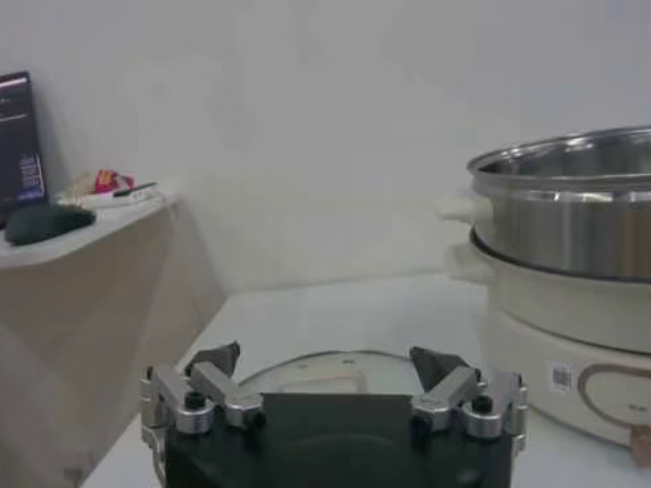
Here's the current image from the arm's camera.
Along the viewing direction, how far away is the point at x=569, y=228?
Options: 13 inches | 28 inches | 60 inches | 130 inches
13 inches
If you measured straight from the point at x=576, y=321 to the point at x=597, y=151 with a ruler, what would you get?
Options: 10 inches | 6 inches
10 inches
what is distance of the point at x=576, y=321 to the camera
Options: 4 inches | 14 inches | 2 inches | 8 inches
14 inches
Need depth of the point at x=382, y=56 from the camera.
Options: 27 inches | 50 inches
27 inches
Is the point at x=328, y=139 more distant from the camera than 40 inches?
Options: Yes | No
No
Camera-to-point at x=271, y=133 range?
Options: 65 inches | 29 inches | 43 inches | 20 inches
29 inches
